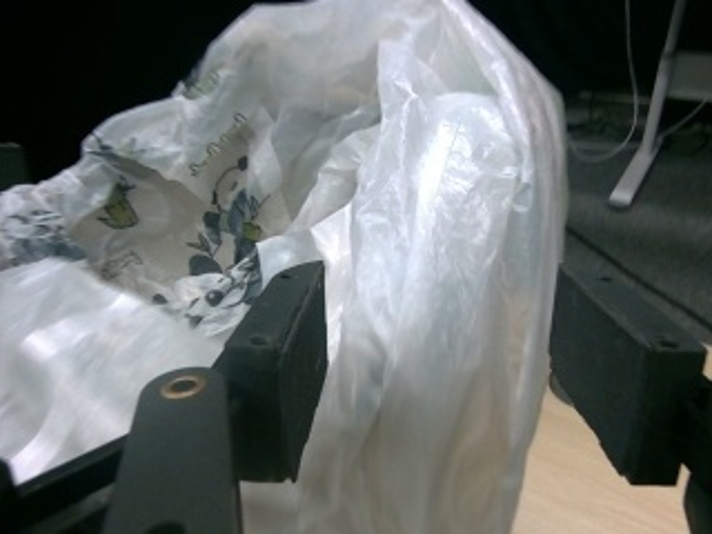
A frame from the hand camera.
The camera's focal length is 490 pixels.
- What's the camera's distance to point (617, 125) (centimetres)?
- 198.7 cm.
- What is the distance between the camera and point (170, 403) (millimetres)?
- 64 mm.
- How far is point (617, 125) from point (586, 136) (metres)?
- 0.165 m.
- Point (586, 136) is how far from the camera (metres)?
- 1.964 m.
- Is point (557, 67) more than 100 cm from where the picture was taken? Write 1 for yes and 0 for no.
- 1
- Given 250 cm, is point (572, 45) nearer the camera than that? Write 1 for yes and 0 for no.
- 1
